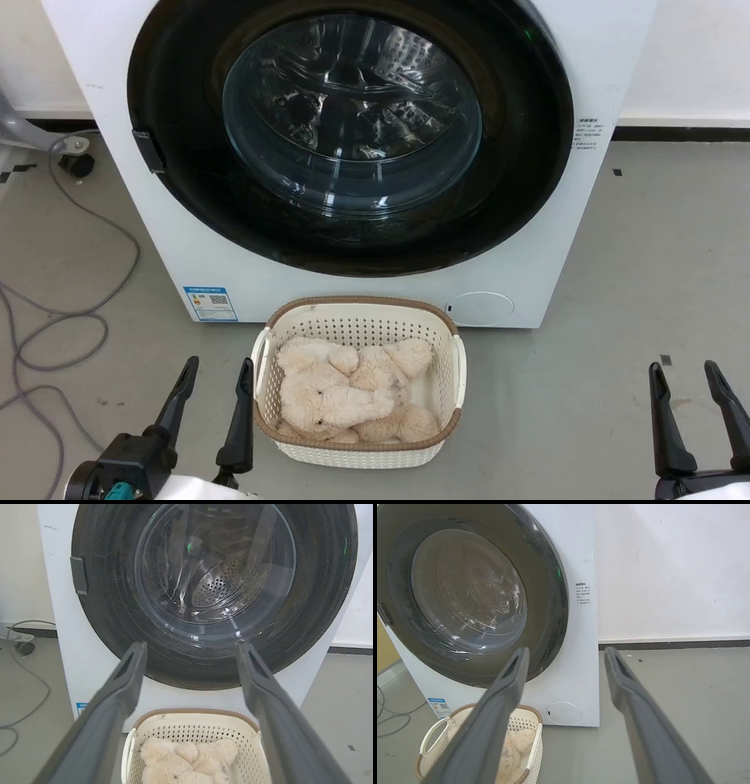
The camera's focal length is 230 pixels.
Q: Is the white laundry basket at (197, 726) more distant from the camera than 120 centimetres? Yes or no?
A: no
Q: Which object, pixel (142, 599) or pixel (307, 529), has more distance to the camera? Tell me briefly.
A: Pixel (142, 599).
Q: How far away from the viewer does the white washing machine at (61, 613) sit (cm)? Tell me briefly.
A: Roughly 44.1 centimetres.
Q: depth from camera for pixel (20, 526)
Give it in cm. Answer in a sentence.
A: Pixel (20, 526) sits about 82.3 centimetres away.
Q: From this vantage point, how far off is pixel (296, 589) (cm)? Tell me briefly.
A: Roughly 44.3 centimetres from the viewpoint.
Q: I wonder if pixel (354, 671) is further away from the camera than pixel (178, 509). Yes or no?
A: yes
Q: Kindly provide the distance between the white laundry basket at (197, 726) and pixel (178, 509). Give it in cm. Tell me briefly.
A: Roughly 49.2 centimetres.
Q: Not the pixel distance, the real one: how far is pixel (307, 529) from the white washing machine at (61, 613) (cm)? Tell me briefly.
A: Approximately 47.8 centimetres.
